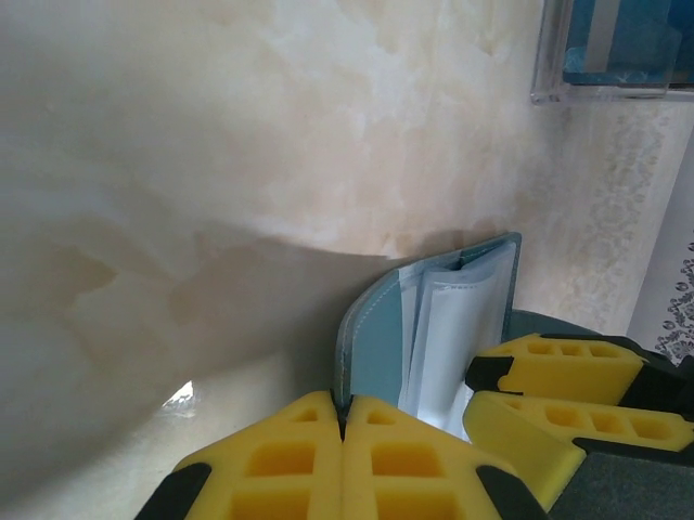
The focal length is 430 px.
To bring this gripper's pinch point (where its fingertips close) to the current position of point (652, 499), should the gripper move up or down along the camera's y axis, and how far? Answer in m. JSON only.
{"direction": "down", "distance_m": 0.029}

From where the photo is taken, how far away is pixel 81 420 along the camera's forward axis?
7.8 centimetres

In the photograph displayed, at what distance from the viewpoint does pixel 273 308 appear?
0.349 feet

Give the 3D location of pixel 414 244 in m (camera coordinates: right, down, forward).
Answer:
(0.026, -0.007, 0.146)

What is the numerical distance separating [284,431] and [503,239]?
0.498ft

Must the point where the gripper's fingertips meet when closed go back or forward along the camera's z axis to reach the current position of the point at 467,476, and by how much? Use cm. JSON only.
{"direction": "back", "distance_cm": 3.4}

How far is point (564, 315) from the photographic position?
324 mm

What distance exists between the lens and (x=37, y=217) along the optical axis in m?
0.07

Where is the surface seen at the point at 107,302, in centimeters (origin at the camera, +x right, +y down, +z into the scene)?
(-4.2, 0.7, 7.7)

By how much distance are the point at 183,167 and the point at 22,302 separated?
3.5 cm

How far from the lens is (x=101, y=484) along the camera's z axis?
85 mm

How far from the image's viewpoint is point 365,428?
0.07m

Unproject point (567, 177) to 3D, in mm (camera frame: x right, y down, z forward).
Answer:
(133, -51, 248)

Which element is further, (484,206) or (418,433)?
(484,206)

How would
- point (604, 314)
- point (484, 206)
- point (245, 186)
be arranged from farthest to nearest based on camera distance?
point (604, 314)
point (484, 206)
point (245, 186)

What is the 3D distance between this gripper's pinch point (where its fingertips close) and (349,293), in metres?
0.04

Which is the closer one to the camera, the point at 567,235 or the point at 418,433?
the point at 418,433

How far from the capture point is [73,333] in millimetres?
74

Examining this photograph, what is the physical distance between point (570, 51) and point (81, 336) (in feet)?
0.66

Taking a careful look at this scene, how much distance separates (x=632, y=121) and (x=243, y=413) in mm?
368

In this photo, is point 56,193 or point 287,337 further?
point 287,337

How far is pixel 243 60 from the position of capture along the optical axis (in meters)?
0.08

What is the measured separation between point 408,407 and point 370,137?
0.10 m

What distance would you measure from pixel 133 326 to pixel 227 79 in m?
0.05

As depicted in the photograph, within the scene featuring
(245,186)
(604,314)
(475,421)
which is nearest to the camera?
(245,186)

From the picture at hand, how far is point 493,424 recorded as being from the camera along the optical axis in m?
0.14

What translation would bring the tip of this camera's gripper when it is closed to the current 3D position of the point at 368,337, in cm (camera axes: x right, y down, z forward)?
(0.7, -1.4, 2.3)
